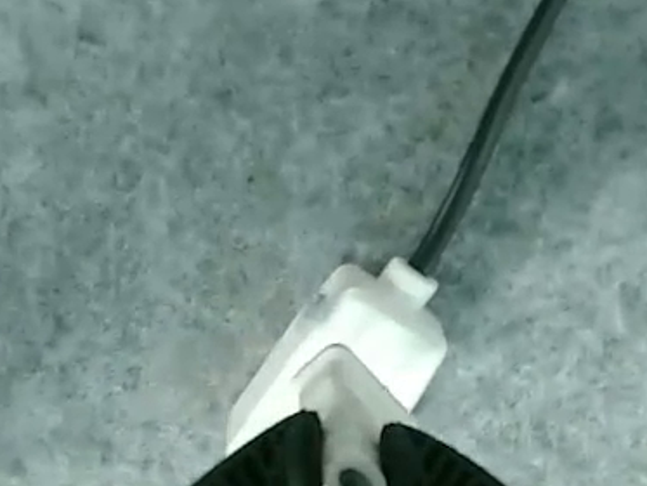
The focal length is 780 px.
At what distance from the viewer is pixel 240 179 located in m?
0.168

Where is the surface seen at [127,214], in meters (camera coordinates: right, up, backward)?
(-0.040, 0.006, -0.170)

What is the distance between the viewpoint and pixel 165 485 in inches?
7.54

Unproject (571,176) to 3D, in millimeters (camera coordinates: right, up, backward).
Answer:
(56, 15, -172)

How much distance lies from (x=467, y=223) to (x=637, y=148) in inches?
1.64

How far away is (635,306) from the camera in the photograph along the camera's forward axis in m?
0.184

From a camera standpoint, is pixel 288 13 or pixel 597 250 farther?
pixel 597 250

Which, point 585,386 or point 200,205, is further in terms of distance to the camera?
point 585,386

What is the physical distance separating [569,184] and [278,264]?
0.223ft

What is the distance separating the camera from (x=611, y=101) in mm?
167

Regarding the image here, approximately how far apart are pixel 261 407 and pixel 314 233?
0.040 metres

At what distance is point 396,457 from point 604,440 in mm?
107

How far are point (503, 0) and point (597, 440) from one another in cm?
11.3

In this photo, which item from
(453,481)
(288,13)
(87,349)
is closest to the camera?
(453,481)

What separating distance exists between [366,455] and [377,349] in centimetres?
4.8

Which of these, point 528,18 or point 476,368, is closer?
point 528,18

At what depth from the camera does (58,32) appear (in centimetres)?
15.7

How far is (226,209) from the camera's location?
170mm

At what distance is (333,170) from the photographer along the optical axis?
169mm

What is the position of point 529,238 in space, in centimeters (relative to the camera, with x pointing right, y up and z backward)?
(4.7, 0.1, -17.7)

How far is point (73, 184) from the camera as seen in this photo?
6.57 inches

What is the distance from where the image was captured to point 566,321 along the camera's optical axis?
0.184 meters

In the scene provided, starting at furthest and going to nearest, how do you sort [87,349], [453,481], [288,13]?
[87,349]
[288,13]
[453,481]
